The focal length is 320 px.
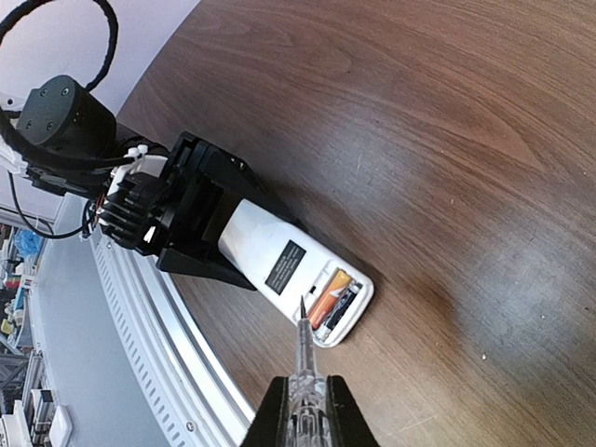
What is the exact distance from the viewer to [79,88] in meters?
0.165

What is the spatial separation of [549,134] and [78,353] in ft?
2.107

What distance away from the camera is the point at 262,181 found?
273 millimetres

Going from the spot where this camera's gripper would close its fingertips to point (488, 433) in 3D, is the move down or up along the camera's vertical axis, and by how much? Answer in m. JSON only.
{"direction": "down", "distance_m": 0.072}

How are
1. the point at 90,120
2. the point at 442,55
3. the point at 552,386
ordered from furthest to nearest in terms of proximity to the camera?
the point at 442,55 > the point at 90,120 > the point at 552,386

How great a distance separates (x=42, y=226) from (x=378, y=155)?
0.764m

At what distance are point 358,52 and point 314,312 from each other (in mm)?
223

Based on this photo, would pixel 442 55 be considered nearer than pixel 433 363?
No

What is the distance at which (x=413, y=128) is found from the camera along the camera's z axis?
21.2 centimetres

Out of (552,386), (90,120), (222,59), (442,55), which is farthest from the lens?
(222,59)

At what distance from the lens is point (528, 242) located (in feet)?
0.510

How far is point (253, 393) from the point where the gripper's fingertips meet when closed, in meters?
0.160

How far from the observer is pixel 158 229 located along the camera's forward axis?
0.215m

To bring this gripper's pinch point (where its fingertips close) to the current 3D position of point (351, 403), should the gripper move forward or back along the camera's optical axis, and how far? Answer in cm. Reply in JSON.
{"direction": "back", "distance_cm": 2.1}

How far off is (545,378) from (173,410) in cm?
31.6

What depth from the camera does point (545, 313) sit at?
0.140 meters

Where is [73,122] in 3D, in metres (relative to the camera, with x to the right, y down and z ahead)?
(-0.152, -0.066, 0.164)

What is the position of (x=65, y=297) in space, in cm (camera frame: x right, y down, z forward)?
(-44.5, 14.3, 46.7)

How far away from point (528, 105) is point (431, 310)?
0.155m

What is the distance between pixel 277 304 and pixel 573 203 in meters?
0.207

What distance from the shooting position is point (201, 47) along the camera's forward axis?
41.2 centimetres

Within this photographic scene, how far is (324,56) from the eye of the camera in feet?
0.903

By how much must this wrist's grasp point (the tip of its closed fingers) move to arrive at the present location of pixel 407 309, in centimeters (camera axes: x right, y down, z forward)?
(6.4, 0.0, 9.3)

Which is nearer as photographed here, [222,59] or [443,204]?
[443,204]

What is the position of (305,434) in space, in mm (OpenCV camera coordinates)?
(1, 49, 61)

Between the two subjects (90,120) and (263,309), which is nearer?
(90,120)

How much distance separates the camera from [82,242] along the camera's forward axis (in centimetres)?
46.1
